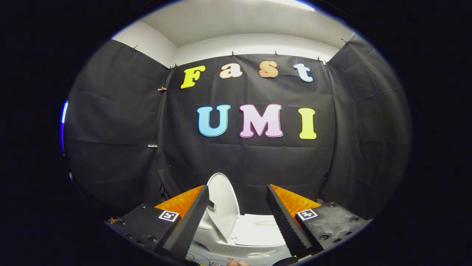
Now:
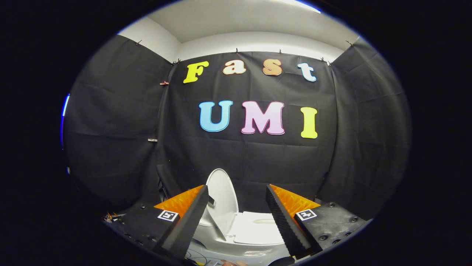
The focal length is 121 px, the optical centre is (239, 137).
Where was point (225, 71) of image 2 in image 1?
[221, 75]
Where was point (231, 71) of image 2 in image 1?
[227, 75]
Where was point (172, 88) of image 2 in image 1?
[169, 93]
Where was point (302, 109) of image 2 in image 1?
[300, 110]
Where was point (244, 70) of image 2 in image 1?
[240, 73]
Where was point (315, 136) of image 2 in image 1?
[314, 136]
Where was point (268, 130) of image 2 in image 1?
[267, 132]
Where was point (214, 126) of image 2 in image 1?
[212, 131]
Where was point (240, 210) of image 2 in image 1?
[241, 213]
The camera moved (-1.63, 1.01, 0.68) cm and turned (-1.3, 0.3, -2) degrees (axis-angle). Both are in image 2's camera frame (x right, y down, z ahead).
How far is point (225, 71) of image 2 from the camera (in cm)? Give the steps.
Same point in image 1: (221, 75)
Lens distortion: too large to triangulate
Depth by eye ≈ 107.3 cm
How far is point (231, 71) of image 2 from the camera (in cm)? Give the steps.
Same point in image 1: (227, 75)
Lens distortion: too large to triangulate
Depth by eye ≈ 106.5 cm
